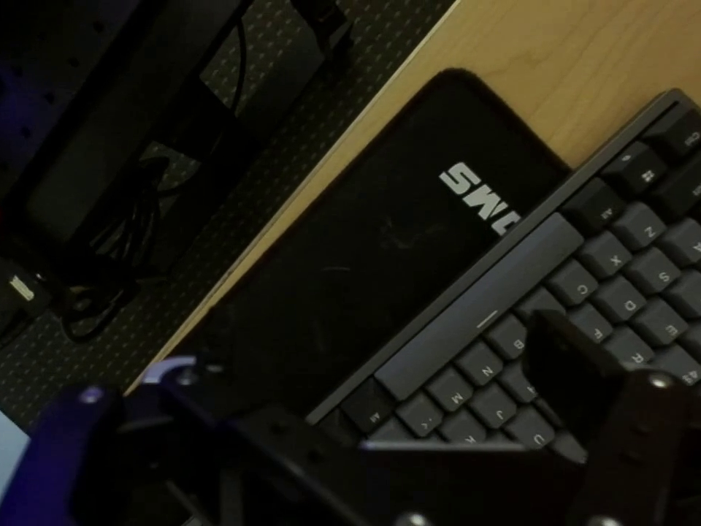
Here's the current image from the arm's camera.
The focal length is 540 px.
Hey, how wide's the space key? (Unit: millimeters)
19 mm
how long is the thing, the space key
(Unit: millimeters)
around 117 mm
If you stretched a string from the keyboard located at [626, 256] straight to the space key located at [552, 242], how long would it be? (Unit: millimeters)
~33 mm
